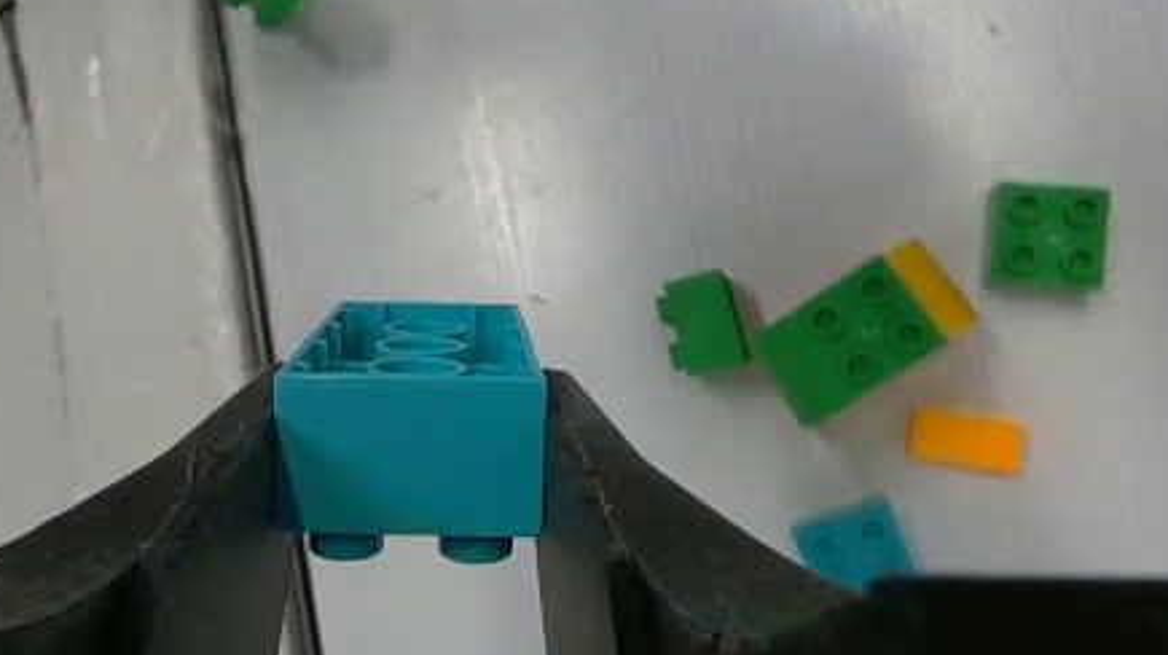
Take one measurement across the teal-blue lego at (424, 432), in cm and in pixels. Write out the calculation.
True size ≈ 3.1 cm
Edge pixels: (277, 432), (546, 432)
Size in the image = 546 − 277 = 269 px
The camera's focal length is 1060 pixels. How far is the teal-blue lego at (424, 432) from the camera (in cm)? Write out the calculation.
Distance from the camera = focal length × true size ÷ size in the image = 1060 × 3.1 ÷ 269 = 12.2 cm
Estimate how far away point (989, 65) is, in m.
0.35
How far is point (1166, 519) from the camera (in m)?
0.32
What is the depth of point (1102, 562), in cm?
32.5
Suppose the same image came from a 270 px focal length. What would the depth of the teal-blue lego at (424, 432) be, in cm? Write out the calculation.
Distance from the camera = focal length × true size ÷ size in the image = 270 × 3.1 ÷ 269 = 3.1 cm
